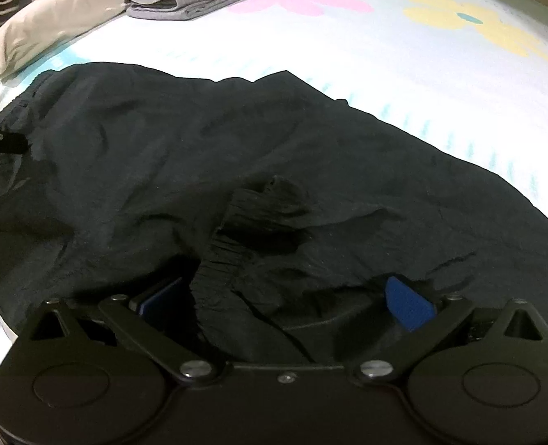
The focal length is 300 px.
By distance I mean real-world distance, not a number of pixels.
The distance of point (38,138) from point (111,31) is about 304 mm.
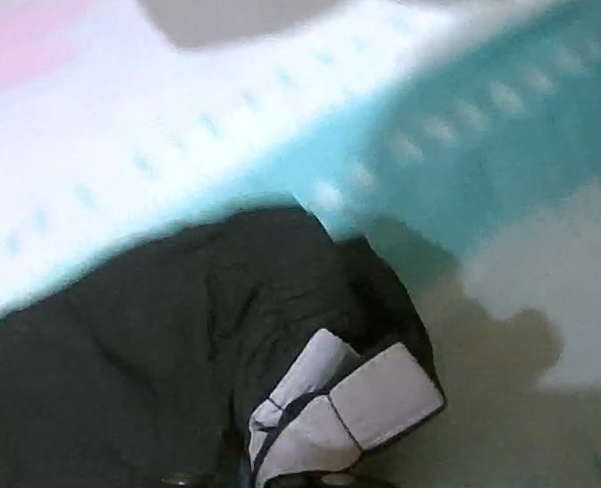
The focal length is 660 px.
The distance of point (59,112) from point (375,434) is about 281 mm.
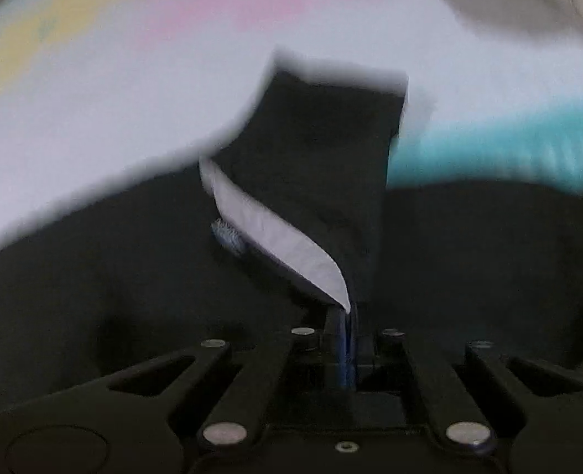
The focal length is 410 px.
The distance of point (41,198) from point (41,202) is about 4 mm.
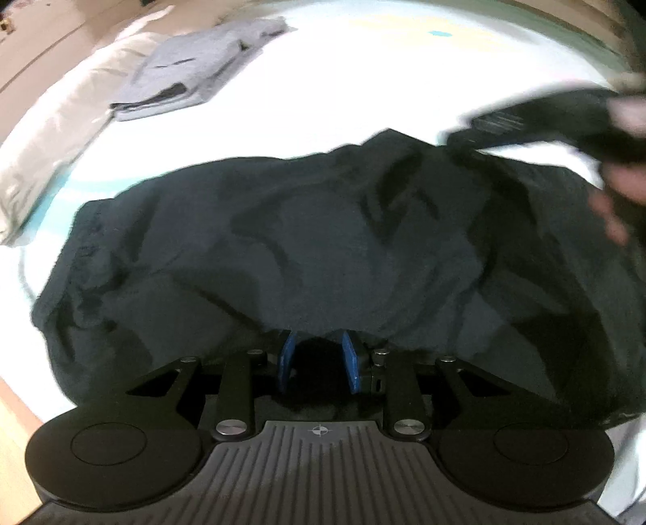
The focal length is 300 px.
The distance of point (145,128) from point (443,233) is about 379 mm.
